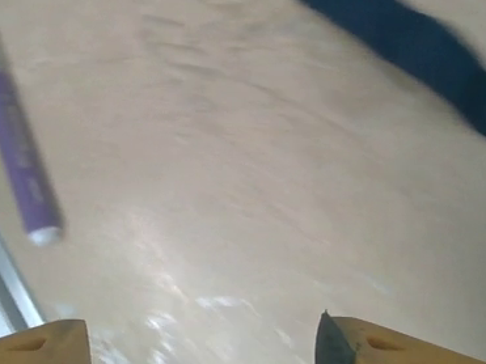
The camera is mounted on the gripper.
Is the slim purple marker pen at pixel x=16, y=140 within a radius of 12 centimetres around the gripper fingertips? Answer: No.
